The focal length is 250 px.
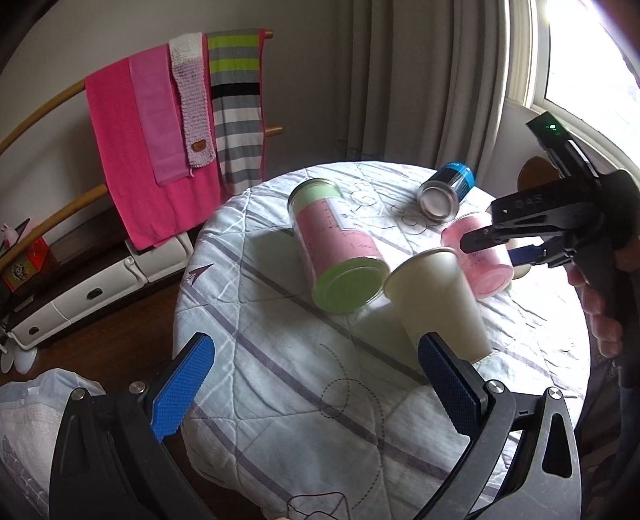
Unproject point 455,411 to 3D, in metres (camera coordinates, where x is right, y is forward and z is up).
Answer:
(0.053, 0.068, -0.055)

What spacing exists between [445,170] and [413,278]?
9.47 inches

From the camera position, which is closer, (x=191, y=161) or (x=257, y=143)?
(x=191, y=161)

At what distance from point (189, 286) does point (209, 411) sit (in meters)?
0.13

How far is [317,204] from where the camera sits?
0.23 metres

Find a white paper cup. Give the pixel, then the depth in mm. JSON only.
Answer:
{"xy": [440, 300], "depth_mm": 153}

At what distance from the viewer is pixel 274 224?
0.30 metres

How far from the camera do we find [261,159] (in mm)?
973

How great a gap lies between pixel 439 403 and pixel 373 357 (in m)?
0.07

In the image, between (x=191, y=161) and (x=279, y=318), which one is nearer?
(x=279, y=318)

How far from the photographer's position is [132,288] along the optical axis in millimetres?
974

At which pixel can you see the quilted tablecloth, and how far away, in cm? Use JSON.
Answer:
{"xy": [300, 380], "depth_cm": 16.8}

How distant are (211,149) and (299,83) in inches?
26.86

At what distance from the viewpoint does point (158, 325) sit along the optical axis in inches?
38.17

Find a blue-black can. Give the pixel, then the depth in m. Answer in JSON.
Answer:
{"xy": [448, 192], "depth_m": 0.277}

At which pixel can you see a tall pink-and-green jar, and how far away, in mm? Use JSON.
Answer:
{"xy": [336, 248], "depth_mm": 184}

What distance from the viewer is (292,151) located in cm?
131.4

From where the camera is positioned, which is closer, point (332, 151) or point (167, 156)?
point (167, 156)

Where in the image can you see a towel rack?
[99, 193]

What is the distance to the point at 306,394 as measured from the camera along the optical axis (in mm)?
161

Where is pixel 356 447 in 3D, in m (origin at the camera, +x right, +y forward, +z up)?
(0.029, 0.131, -0.124)

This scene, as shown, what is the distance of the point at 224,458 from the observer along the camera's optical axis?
0.407ft
